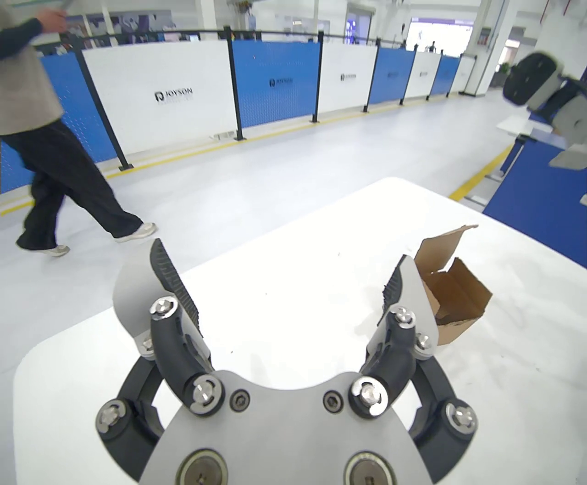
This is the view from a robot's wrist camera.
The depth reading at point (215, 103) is two hundred fifty-three centimetres.
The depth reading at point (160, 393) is twenty-seven centimetres.
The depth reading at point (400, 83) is three hundred ninety-six centimetres.
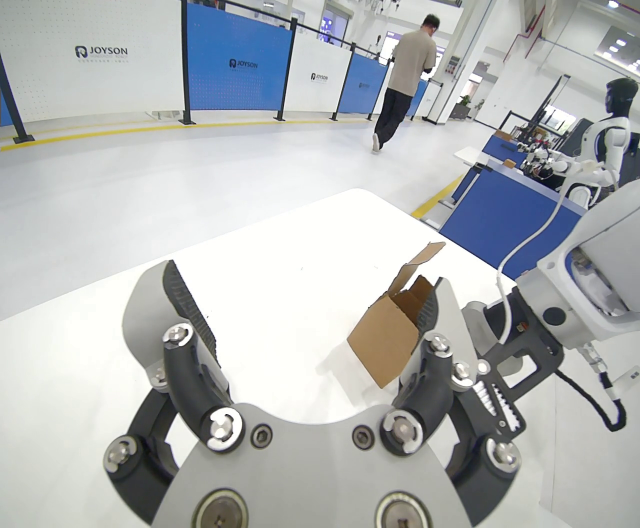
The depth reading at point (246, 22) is two hundred thirty-four centimetres.
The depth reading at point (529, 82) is four hundred seventy-six centimetres.
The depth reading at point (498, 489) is five centimetres.
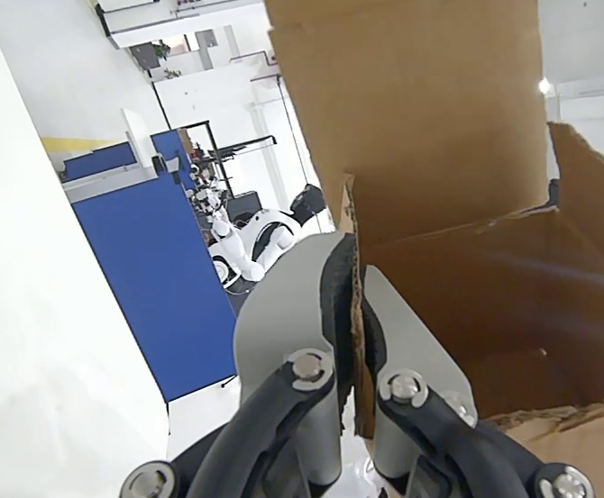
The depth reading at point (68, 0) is four hundred eighty-six centimetres.
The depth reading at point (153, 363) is one hundred twenty-one centimetres.
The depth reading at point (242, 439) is eight centimetres.
